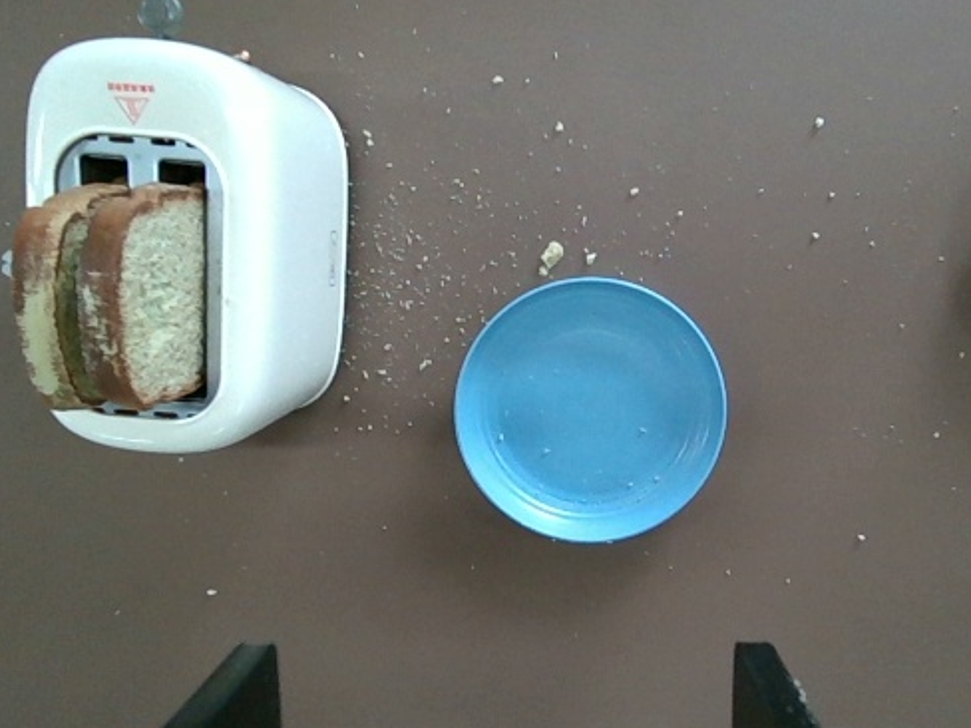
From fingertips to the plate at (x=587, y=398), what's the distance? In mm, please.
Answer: 418 mm.
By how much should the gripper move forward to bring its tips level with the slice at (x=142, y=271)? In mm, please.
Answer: 199 mm.
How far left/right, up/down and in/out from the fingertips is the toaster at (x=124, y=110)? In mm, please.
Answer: 212 mm to the left / 174 mm up / 243 mm forward.
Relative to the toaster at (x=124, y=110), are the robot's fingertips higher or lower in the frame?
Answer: Lower.
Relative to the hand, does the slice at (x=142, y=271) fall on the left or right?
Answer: Left.
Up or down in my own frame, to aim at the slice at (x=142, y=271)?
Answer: Up.
